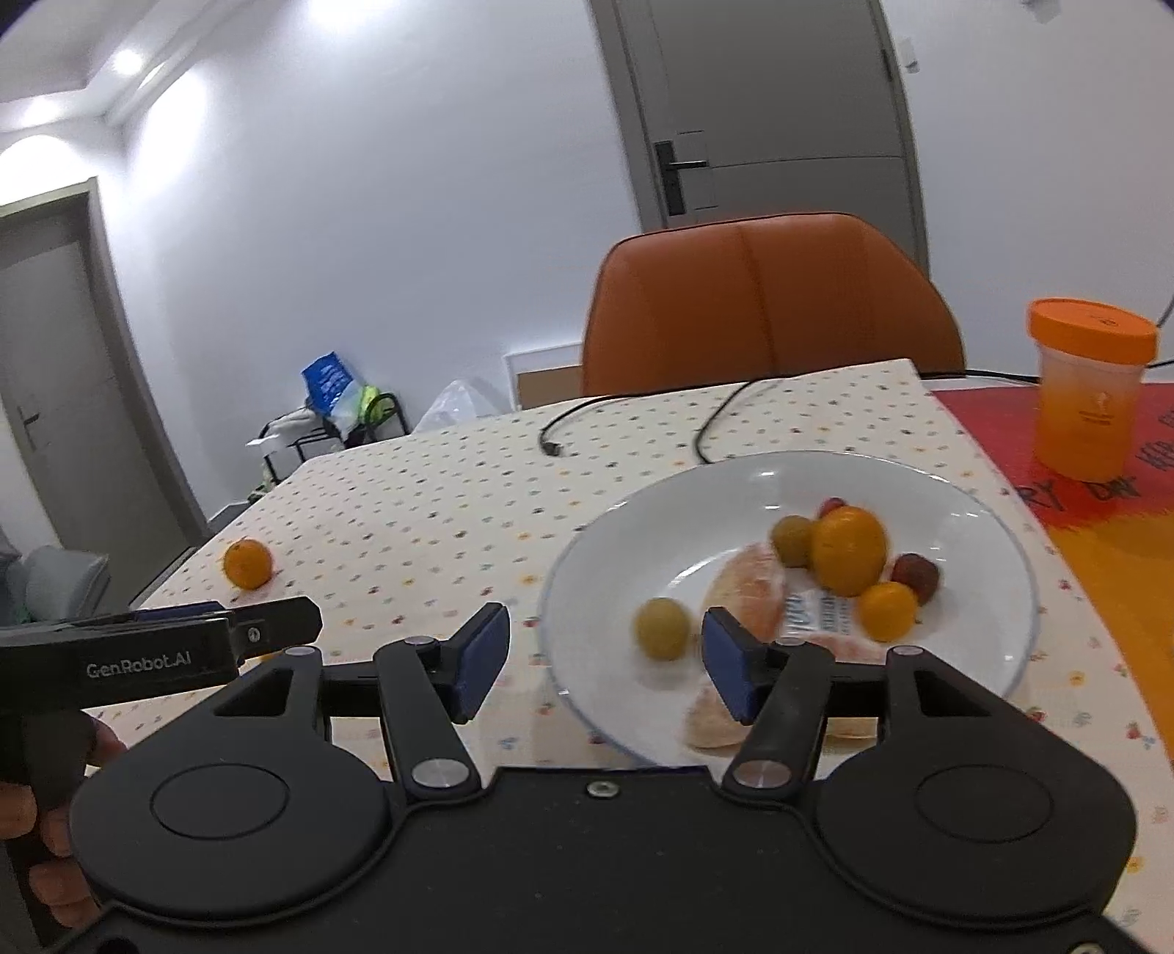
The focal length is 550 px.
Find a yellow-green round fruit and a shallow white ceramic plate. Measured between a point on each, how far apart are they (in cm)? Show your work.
Yellow-green round fruit: at (663, 627), depth ~ 21.7 cm
Shallow white ceramic plate: at (976, 660), depth ~ 15.9 cm
Gap in the image plane ~ 11.2 cm
Depth gap = 21.7 - 15.9 = 5.8 cm
Distance = sqrt(gap in the image plane**2 + depth gap**2) = sqrt(11.2**2 + 5.8**2) = 12.6 cm
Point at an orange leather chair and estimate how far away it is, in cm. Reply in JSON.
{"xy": [770, 301], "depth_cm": 63.2}
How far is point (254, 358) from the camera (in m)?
1.96
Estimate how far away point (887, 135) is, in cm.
122.6
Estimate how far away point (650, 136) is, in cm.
137.8
